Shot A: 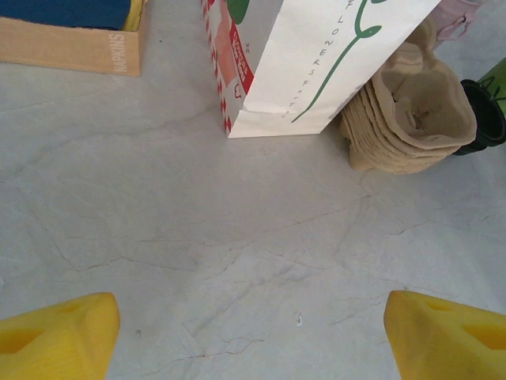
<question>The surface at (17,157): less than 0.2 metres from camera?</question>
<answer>no</answer>
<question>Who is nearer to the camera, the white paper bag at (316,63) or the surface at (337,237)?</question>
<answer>the white paper bag at (316,63)</answer>
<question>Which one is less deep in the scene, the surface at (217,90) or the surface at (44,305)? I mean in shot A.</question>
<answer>the surface at (44,305)</answer>
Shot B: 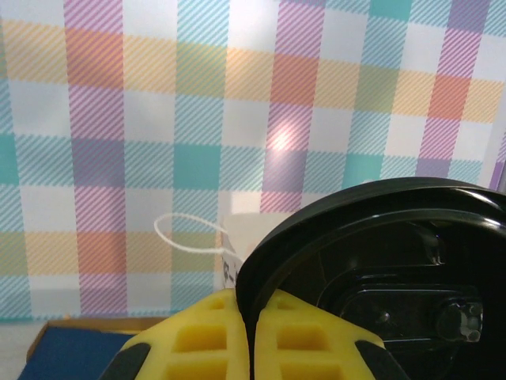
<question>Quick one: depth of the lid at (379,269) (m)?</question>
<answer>~0.090 metres</answer>
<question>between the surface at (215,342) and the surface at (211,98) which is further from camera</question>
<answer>the surface at (211,98)</answer>
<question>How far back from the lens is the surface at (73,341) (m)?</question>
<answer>~0.475 metres</answer>
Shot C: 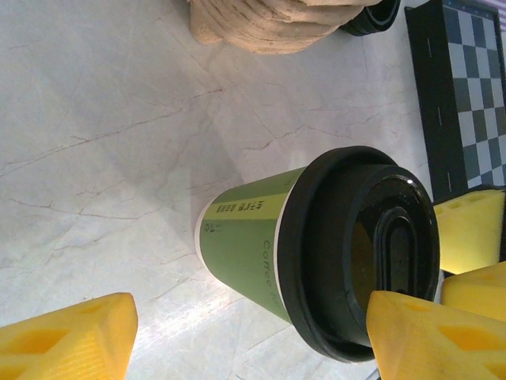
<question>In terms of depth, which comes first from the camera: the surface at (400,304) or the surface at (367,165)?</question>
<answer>the surface at (400,304)</answer>
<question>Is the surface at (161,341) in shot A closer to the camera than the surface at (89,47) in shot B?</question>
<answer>yes</answer>
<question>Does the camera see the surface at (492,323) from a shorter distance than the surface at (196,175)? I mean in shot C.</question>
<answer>yes</answer>
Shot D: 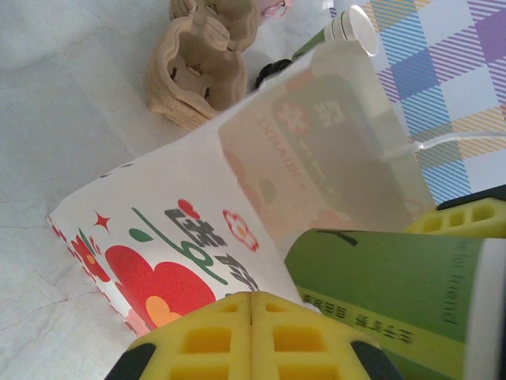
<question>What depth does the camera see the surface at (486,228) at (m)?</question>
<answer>~0.139 metres</answer>
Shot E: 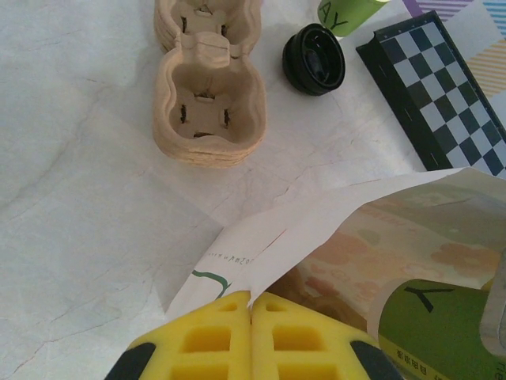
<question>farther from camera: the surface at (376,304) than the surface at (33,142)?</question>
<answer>no</answer>
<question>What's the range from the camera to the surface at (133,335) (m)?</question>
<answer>~0.293 metres</answer>
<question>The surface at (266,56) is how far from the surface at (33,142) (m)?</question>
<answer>~0.303 metres</answer>
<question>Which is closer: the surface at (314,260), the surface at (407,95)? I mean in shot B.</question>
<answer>the surface at (314,260)</answer>
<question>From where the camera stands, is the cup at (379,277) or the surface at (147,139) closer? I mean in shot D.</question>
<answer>the cup at (379,277)</answer>
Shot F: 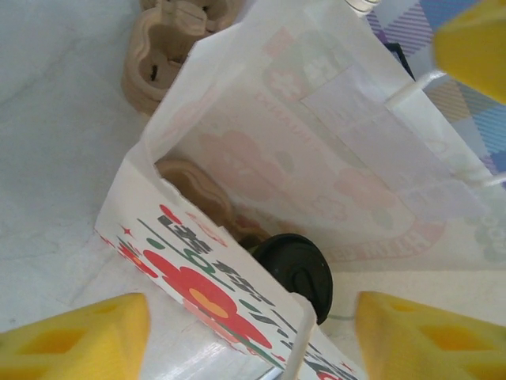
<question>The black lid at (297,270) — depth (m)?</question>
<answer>~0.264 metres</answer>
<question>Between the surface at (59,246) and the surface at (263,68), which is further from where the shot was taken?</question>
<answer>the surface at (59,246)</answer>
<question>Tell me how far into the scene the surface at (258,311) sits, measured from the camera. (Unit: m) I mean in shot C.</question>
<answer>~0.230 metres</answer>
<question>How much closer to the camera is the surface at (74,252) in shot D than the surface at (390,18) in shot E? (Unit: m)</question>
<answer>0.297 metres</answer>
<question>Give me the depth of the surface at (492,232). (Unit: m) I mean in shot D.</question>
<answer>~0.137 metres</answer>
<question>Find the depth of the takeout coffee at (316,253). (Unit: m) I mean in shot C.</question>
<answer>~0.105 metres</answer>
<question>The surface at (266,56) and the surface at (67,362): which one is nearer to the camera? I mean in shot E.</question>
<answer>the surface at (67,362)</answer>
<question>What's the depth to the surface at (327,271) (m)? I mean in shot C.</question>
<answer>~0.102 metres</answer>
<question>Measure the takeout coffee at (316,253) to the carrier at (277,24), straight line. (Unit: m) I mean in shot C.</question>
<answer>~0.116 metres</answer>
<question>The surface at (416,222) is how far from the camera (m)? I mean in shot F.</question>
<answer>~0.227 metres</answer>
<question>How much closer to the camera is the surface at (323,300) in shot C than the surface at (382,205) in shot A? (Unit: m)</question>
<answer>0.248 metres</answer>
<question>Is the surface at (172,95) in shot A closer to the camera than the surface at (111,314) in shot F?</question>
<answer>no</answer>
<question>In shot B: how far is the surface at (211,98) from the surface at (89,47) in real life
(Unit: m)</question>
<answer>~0.216 metres</answer>
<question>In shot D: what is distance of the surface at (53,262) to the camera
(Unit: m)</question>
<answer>~0.277 metres</answer>
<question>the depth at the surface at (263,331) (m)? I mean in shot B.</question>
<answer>~0.067 metres</answer>
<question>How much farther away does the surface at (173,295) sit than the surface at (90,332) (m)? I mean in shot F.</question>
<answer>~0.236 metres</answer>
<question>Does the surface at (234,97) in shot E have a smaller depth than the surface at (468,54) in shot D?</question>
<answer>yes</answer>
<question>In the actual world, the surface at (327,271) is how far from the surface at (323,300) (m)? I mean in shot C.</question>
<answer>~0.011 metres</answer>
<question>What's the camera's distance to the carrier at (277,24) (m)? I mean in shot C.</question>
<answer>~0.155 metres</answer>
